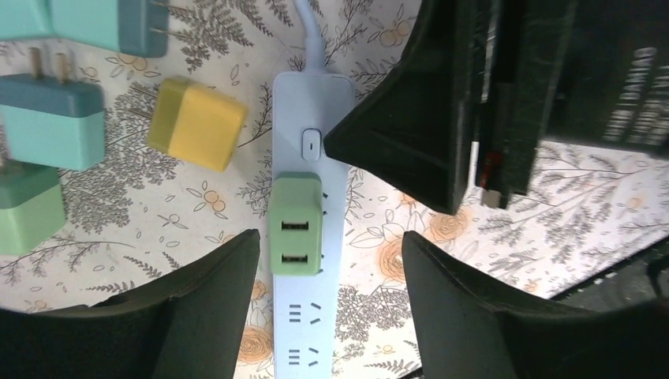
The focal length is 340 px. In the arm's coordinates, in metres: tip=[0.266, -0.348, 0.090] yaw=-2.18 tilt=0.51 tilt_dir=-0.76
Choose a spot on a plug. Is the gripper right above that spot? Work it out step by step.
Plug: pixel (296, 197)
Going straight down, the gripper lands at: (324, 191)
Offset right in the picture ≈ -0.016 m
Offset up in the picture ≈ 0.011 m
Picture right, in the arm's axes = (cos(yaw), sin(yaw)) = (cos(-2.18), sin(-2.18)) = (-0.572, -0.820)
Picture up, in the arm's axes = (-sin(yaw), cos(yaw)) = (0.820, -0.572)
Move = offset right × picture right + offset up × picture up = -0.016 × (-0.572, -0.820) + 0.011 × (0.820, -0.572) = (0.018, 0.007) m
Target = tip + move = (0.266, -0.348) + (0.018, 0.007) = (0.284, -0.341) m
Length of the move = √(0.018² + 0.007²) = 0.019 m
Lined up (within 0.02 m)? 0.019 < 0.02, so yes
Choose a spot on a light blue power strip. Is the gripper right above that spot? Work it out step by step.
Light blue power strip: pixel (314, 95)
Going straight down, the gripper lands at: (324, 191)
Offset right in the picture ≈ -0.005 m
Offset up in the picture ≈ 0.055 m
Picture right, in the arm's axes = (cos(yaw), sin(yaw)) = (cos(-2.18), sin(-2.18)) = (-0.572, -0.820)
Picture up, in the arm's axes = (-sin(yaw), cos(yaw)) = (0.820, -0.572)
Move = offset right × picture right + offset up × picture up = -0.005 × (-0.572, -0.820) + 0.055 × (0.820, -0.572) = (0.048, -0.027) m
Target = tip + move = (0.266, -0.348) + (0.048, -0.027) = (0.314, -0.375) m
Length of the move = √(0.048² + (-0.027)²) = 0.055 m
Lined up (within 0.02 m)? 0.055 ≥ 0.02, so no
